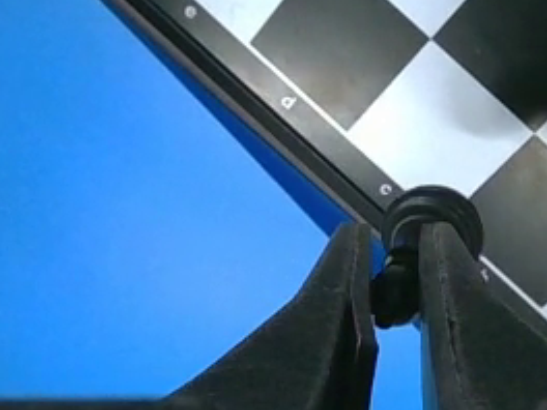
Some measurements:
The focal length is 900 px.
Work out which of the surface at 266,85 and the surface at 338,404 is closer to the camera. the surface at 338,404
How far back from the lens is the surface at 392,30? 199 millimetres
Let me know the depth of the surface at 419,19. 196 millimetres
